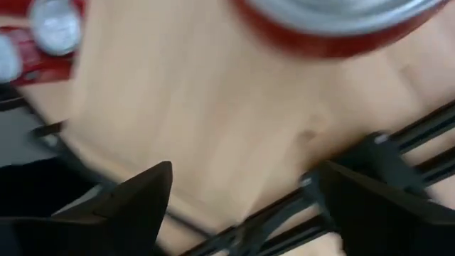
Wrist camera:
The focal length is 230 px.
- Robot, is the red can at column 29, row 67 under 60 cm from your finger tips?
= yes
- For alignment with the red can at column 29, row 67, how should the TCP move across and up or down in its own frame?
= left: 22.5 cm / up: 3.2 cm
